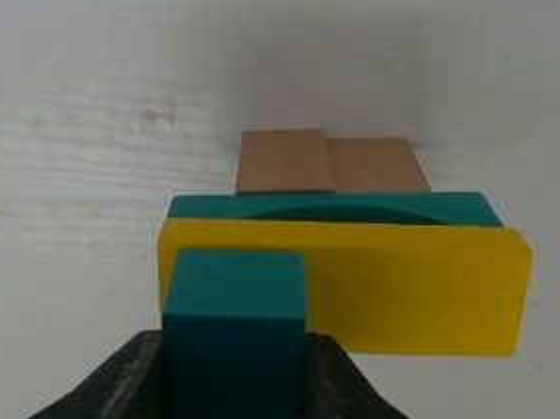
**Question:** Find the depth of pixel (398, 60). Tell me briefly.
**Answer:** Approximately 22.5 cm.

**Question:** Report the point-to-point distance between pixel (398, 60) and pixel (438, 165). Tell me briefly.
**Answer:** Approximately 3.5 cm.

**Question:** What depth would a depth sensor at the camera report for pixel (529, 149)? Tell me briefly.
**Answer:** 23.6 cm.

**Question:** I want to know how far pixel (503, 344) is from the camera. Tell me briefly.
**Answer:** 16.0 cm from the camera.

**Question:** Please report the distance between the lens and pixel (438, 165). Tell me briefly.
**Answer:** The camera is 23.8 cm from pixel (438, 165).

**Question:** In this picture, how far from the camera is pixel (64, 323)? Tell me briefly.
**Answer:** 25.8 cm.

